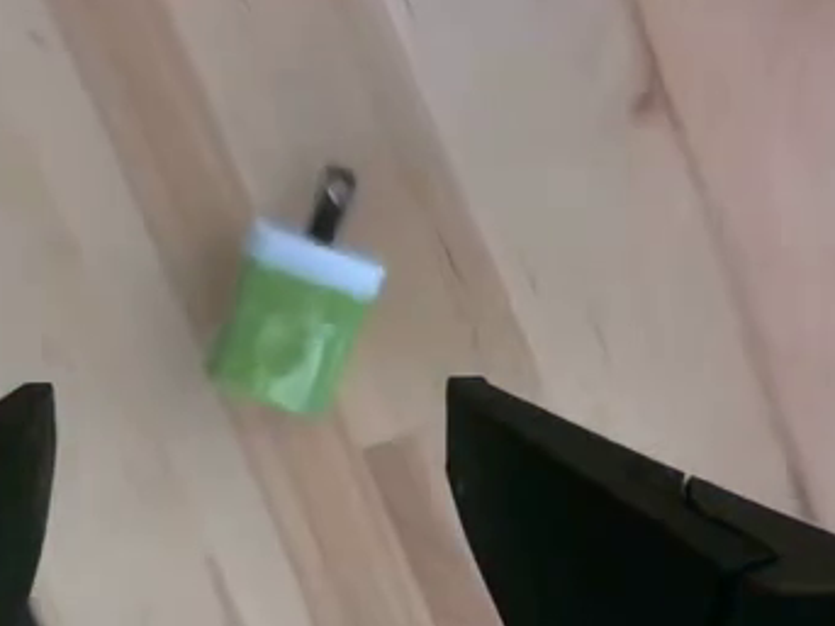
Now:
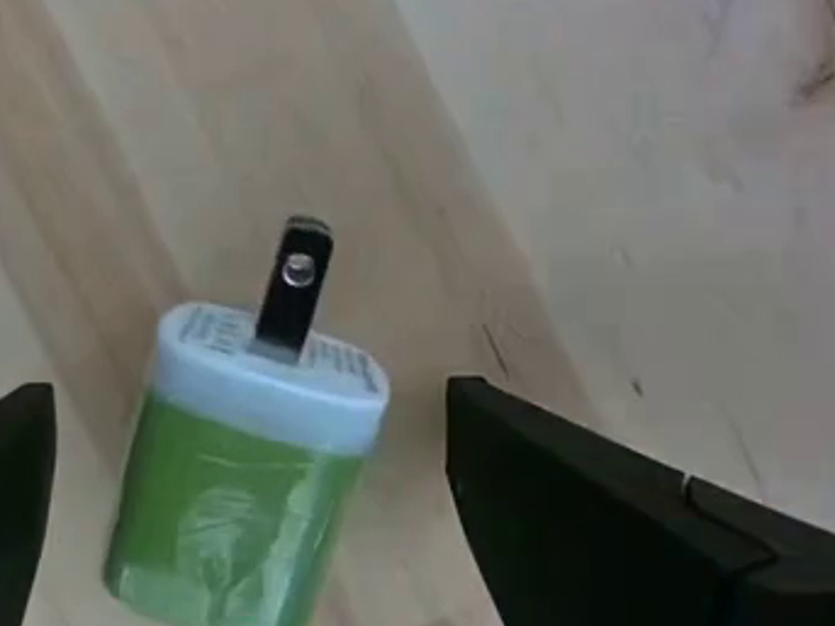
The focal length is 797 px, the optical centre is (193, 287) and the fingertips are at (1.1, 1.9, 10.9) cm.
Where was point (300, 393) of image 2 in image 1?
[336, 259]
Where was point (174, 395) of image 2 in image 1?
[263, 257]
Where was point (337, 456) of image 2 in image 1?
[355, 301]
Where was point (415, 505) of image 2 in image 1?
[396, 367]
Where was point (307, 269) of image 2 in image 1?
[342, 192]
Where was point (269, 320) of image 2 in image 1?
[316, 225]
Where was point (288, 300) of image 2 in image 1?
[327, 213]
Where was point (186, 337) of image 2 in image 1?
[269, 227]
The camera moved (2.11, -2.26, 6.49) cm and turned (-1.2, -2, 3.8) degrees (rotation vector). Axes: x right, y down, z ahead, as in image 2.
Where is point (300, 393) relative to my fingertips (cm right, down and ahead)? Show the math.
Same point in image 1: (336, 259)
Lens distortion: small
Without the rotation = (336, 259) rotated by (1.2, 2, -3.8) degrees = (362, 232)
Disparity in y = 232 − 393 = -161 px
Pixels from centre = 232 − 287 = -55 px
Depth = (focal length × move down − pixels from centre × move ahead) ÷ disparity = (797 × (-2.26) − (-55) × 6.49) ÷ (-161) = (-1801.22 − (-356.95)) ÷ (-161) = -1444.27 ÷ (-161) = 9.0 cm
Right of the camera = (x − centre x) × depth ÷ focal length = (300 − 193) × 9.0 ÷ 797 = 1.2 cm
Down from the camera = (y − centre y) × depth ÷ focal length = (393 − 287) × 9.0 ÷ 797 = 1.2 cm
Offset = (right, down, depth) − fingertips = (1.2, 1.2, 9.0) − (1.1, 1.9, 10.9) = (0.1, -0.7, -1.9) cm
Between the fingers? maybe
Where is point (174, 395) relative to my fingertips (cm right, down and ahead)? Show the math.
Same point in image 1: (263, 257)
Lens distortion: small
Without the rotation = (263, 257) rotated by (1.2, 2, -3.8) degrees = (288, 235)
Disparity in y = 235 − 395 = -160 px
Pixels from centre = 235 − 287 = -52 px
Depth = (focal length × move down − pixels from centre × move ahead) ÷ disparity = (797 × (-2.26) − (-52) × 6.49) ÷ (-160) = (-1801.22 − (-337.48)) ÷ (-160) = -1463.74 ÷ (-160) = 9.1 cm
Right of the camera = (x − centre x) × depth ÷ focal length = (174 − 193) × 9.1 ÷ 797 = -0.2 cm
Down from the camera = (y − centre y) × depth ÷ focal length = (395 − 287) × 9.1 ÷ 797 = 1.2 cm
Offset = (right, down, depth) − fingertips = (-0.2, 1.2, 9.1) − (1.1, 1.9, 10.9) = (-1.3, -0.7, -1.8) cm
Between the fingers? maybe
